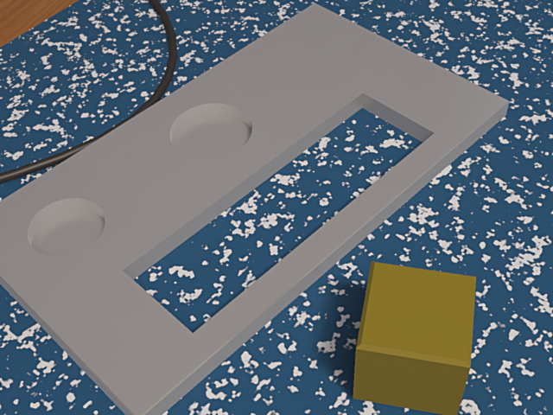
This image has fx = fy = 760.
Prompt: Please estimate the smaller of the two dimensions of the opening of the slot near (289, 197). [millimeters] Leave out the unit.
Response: 38

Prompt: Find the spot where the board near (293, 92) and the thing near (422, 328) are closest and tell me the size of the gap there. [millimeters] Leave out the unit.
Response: 23

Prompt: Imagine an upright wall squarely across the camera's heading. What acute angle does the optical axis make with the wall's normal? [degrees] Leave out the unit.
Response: 48

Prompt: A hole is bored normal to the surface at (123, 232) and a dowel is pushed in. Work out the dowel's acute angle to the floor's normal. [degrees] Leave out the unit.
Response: 0

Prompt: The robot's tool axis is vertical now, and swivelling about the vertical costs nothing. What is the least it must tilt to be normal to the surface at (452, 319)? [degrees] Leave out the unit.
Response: 0

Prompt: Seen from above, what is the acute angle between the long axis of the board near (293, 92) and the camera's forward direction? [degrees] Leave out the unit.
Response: 48

